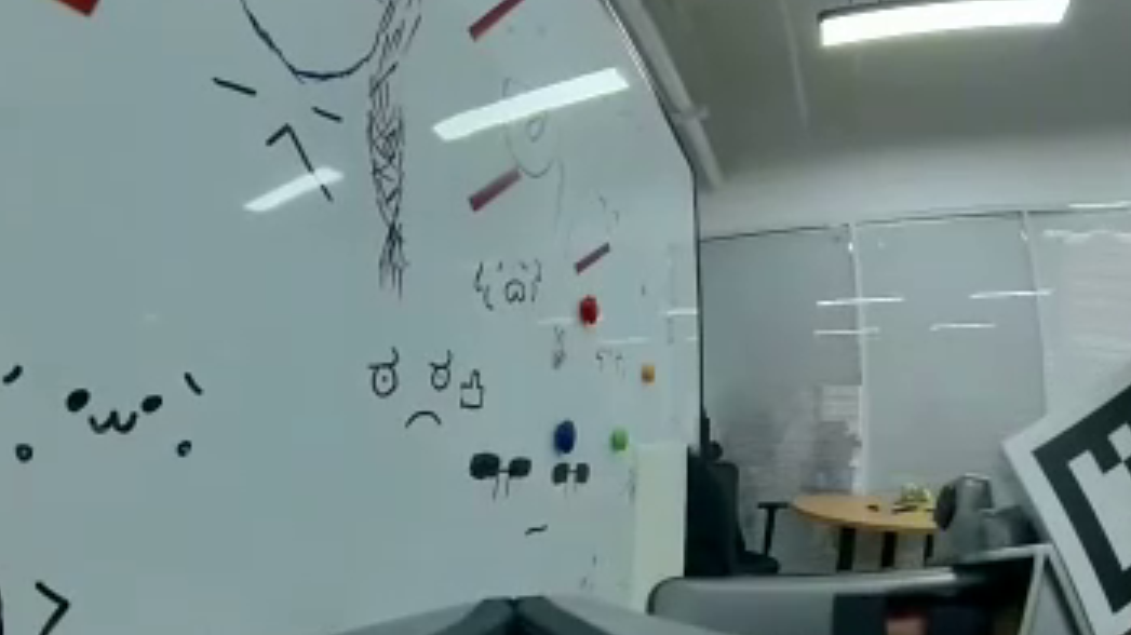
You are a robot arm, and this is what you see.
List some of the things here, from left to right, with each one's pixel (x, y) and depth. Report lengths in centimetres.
1. ceiling light: [529, 105]; 40.2 cm
2. round wooden table: [844, 513]; 200.4 cm

